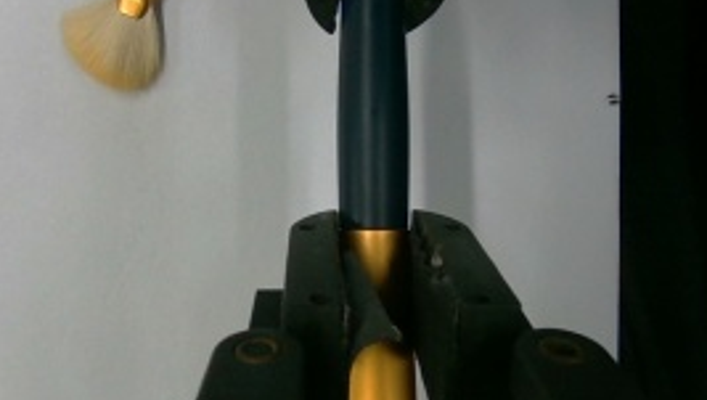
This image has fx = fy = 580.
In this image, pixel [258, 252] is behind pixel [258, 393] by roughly 4.3 in.
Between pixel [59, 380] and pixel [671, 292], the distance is 7.3 in.
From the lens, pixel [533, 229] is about 6.5 in away.
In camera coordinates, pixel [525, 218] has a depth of 6.5 in.
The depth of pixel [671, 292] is 6.6 in.
